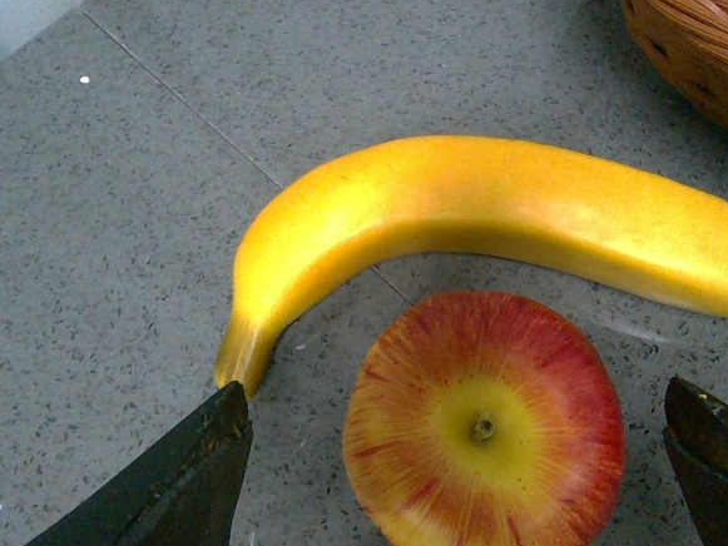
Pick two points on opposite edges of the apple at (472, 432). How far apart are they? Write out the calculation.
True size: about 6.0 cm
Edge pixels: (343, 432), (623, 432)
Size in the image = 623 - 343 = 280 px
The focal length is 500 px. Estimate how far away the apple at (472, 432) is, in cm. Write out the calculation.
Depth = focal length * true size / size in the image = 500 * 6.0 / 280 = 10.7 cm
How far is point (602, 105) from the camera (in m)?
0.209
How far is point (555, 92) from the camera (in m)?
0.214
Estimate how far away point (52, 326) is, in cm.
20.2
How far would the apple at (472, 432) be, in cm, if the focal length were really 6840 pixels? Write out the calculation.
Depth = focal length * true size / size in the image = 6840 * 6.0 / 280 = 146.6 cm
